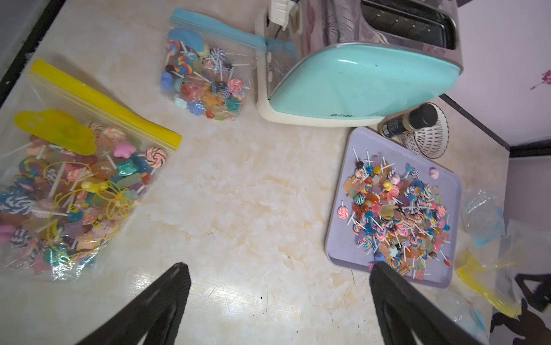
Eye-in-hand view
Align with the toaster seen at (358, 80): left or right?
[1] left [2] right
2
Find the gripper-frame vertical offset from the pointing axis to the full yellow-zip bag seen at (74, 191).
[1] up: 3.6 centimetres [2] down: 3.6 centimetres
2
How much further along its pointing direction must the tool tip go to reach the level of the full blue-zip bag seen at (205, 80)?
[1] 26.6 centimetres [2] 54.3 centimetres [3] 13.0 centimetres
1
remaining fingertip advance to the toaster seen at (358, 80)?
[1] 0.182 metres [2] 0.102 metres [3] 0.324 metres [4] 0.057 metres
1
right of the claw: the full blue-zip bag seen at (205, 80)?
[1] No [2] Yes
1
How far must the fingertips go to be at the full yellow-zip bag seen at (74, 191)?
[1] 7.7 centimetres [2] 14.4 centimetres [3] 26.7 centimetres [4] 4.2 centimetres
3
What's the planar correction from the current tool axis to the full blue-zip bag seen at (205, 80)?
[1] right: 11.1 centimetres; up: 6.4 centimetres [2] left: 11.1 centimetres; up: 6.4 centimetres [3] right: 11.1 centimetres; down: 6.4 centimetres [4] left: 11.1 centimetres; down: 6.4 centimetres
2
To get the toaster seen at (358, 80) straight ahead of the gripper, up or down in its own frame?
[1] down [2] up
2
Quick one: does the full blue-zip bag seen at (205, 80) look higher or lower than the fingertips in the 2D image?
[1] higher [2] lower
1
